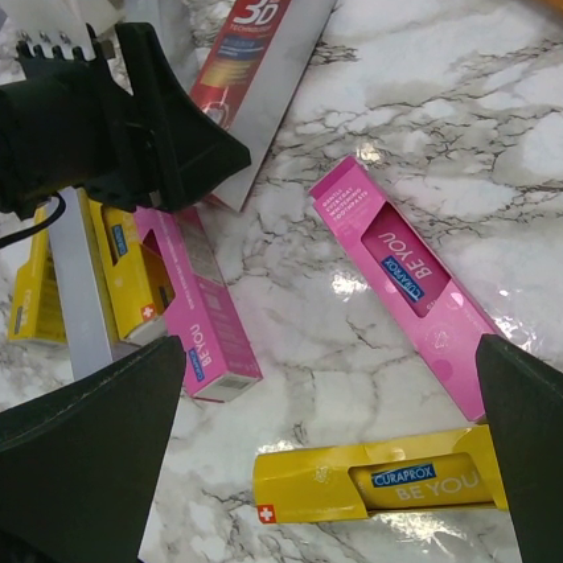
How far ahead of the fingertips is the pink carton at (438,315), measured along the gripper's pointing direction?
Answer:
Roughly 2.9 inches.
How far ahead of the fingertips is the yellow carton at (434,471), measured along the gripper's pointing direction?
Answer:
Roughly 0.3 inches.
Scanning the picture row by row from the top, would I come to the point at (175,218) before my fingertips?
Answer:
Yes.
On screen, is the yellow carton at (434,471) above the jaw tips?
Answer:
No.
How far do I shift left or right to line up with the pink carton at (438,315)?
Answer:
Right by 2.0 inches.
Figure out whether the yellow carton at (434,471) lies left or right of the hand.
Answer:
Right.
